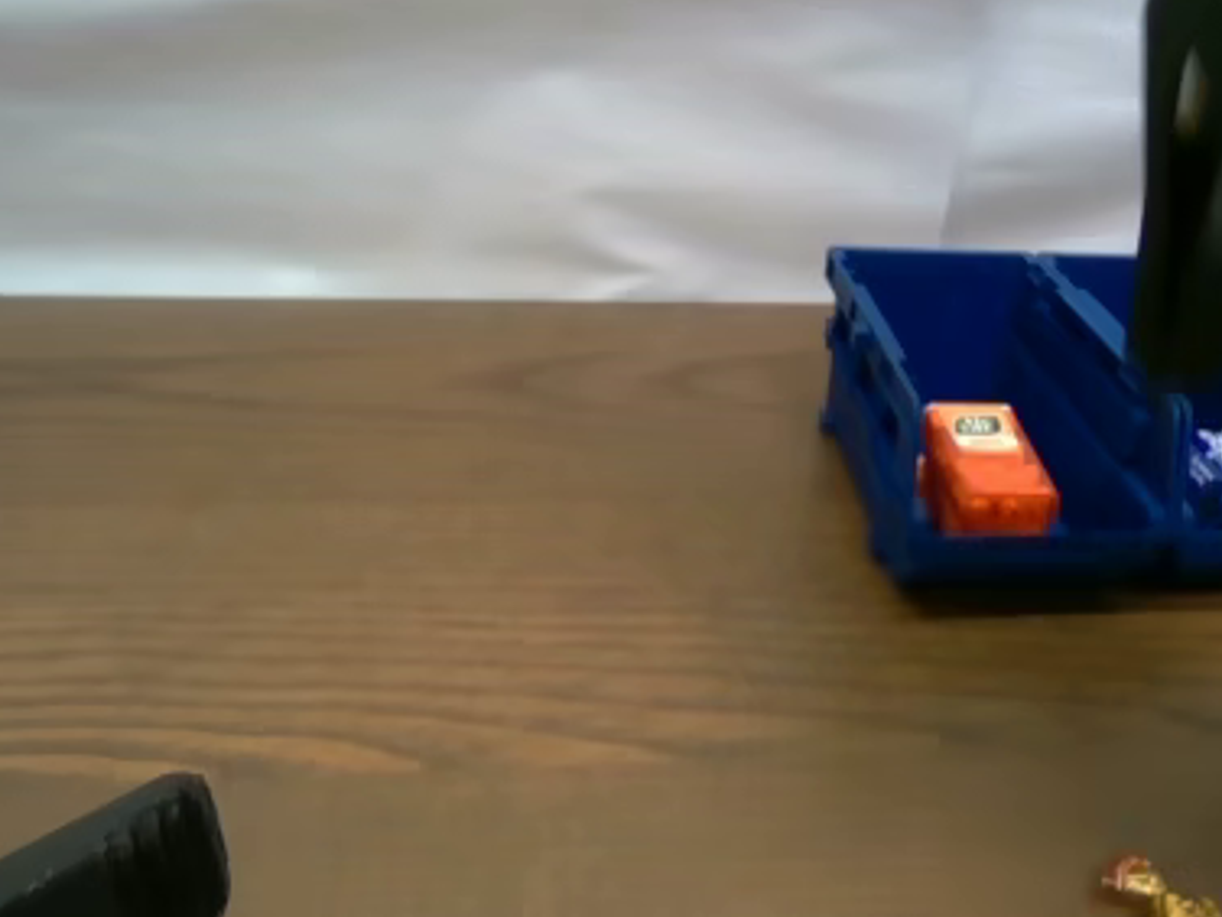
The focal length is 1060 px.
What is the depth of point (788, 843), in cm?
30.3
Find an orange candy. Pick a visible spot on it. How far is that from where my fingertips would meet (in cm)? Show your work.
Where the fingertips would meet: pixel (711, 851), depth ≈ 9.6 cm
Orange candy: pixel (996, 466), depth ≈ 39.9 cm
Forward = object depth - fingertip depth = 39.9 - 9.6 = 30.3 cm
Right of the fingertips ≈ 10.9 cm
Down from the fingertips ≈ -3.4 cm
Total distance = √(forward² + right² + down²) = √(30.3² + 10.9² + (-3.4)²) = 32.4 cm
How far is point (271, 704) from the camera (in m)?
0.339
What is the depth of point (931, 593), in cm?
40.6
